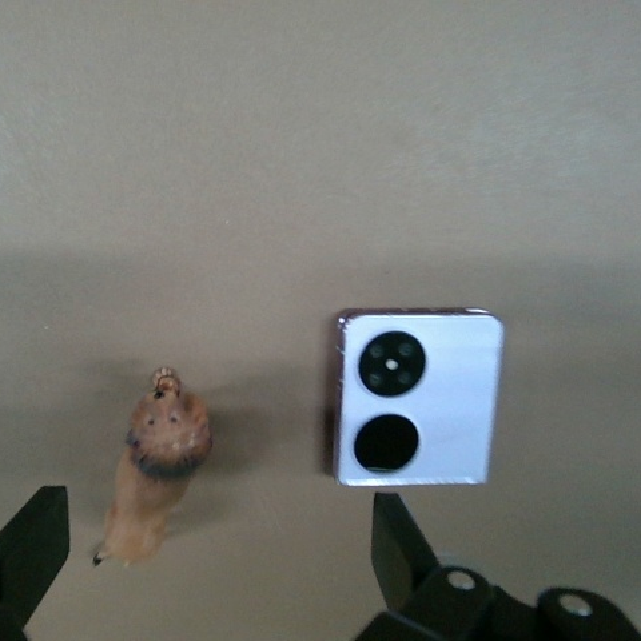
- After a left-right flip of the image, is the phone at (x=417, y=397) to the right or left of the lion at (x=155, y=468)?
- left
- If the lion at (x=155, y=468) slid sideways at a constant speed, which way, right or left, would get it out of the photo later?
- right
